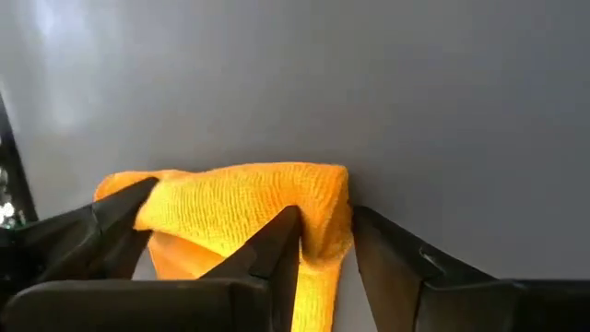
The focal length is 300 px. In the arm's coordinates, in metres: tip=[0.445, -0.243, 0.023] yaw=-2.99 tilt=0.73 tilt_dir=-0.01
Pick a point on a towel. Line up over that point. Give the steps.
Towel: at (206, 210)
Where the gripper would land: (325, 221)
Error right in the image ≈ -0.048 m
Error up in the image ≈ -0.002 m
Image right, in the arm's axes = (cos(yaw), sin(yaw)) = (cos(-2.99), sin(-2.99)) = (-0.989, -0.151)
Image up, in the arm's axes = (-sin(yaw), cos(yaw)) = (0.151, -0.989)
Move = error right × image right + error up × image up = -0.048 × (-0.989, -0.151) + (-0.002) × (0.151, -0.989) = (0.047, 0.009) m
Goal = tip + move = (0.445, -0.243) + (0.047, 0.009) = (0.492, -0.234) m
Distance to move = √(0.047² + 0.009²) = 0.048 m
Lined up to begin with (within 0.02 m)? 0.048 ≥ 0.02, so no
